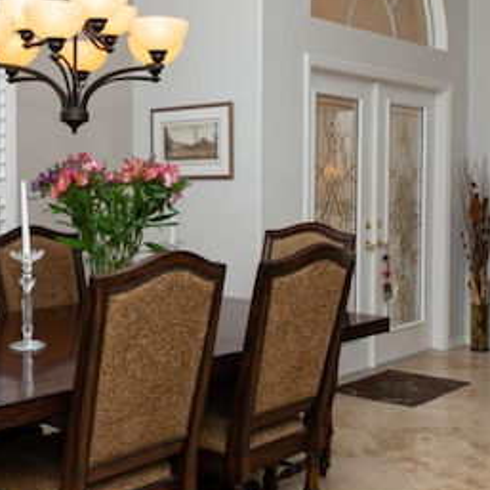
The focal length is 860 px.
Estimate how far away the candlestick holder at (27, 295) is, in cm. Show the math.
Opposite edges: (28, 250), (27, 353)
Actual span ≈ 31.8 cm
Apparent span = sqrt((28 - 27)^2 + (353 - 250)^2) = 103 px
Depth = focal length * actual span / apparent span = 860 * 31.8 / 103 = 265.5 cm
